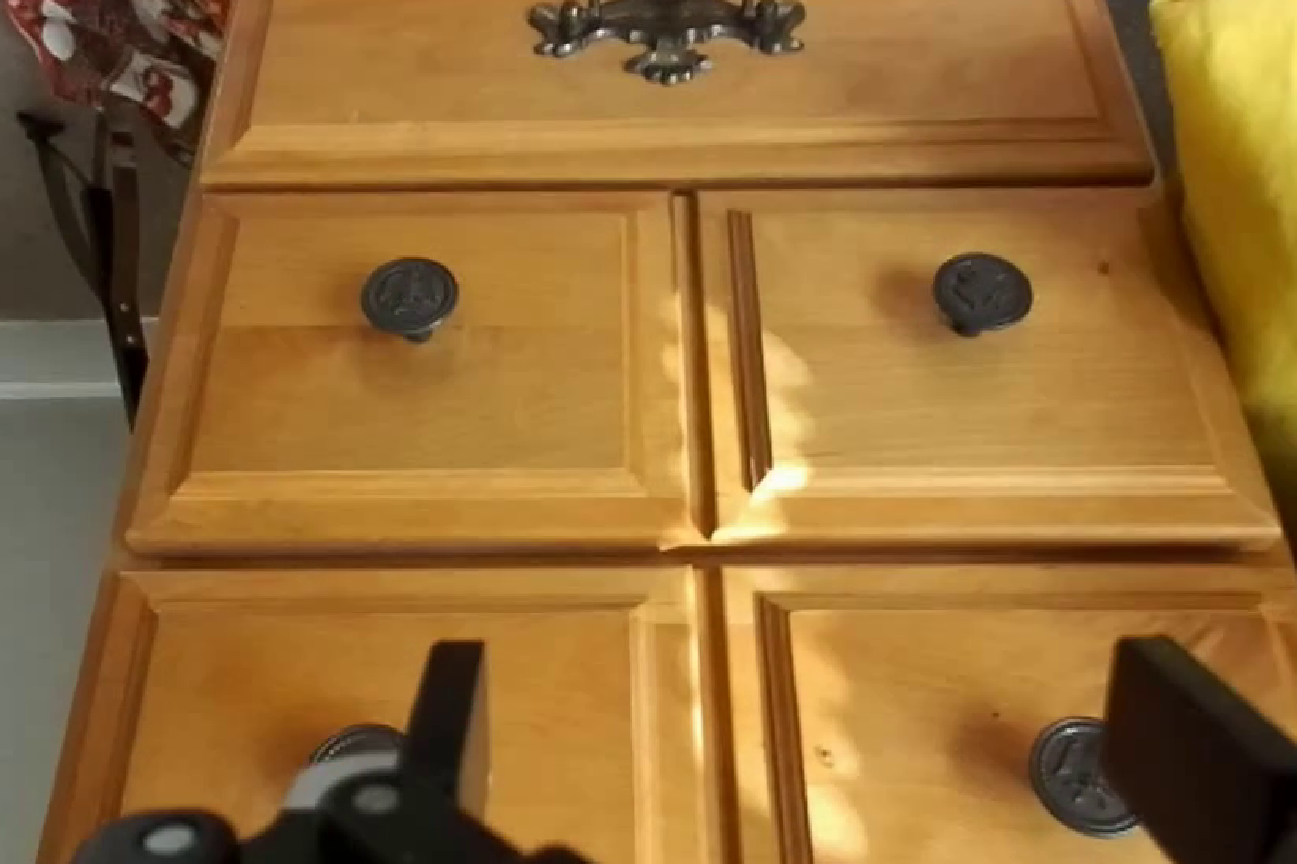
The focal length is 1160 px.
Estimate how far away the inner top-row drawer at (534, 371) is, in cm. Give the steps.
True size ~ 34.9 cm
Endpoints: (158, 375), (1222, 366)
Size in the image = sqrt((1222 - 158)**2 + (375 - 366)**2) = 1064 px
Distance from the camera = focal length * true size / size in the image = 1160 * 34.9 / 1064 = 38.0 cm
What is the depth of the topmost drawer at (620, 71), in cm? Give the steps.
True size ~ 34.4 cm
Endpoints: (224, 71), (1122, 71)
Size in the image = 1122 - 224 = 898 px
Distance from the camera = focal length * true size / size in the image = 1160 * 34.4 / 898 = 44.4 cm
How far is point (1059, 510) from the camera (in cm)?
35.3
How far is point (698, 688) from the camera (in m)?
0.328
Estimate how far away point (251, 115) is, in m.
0.433
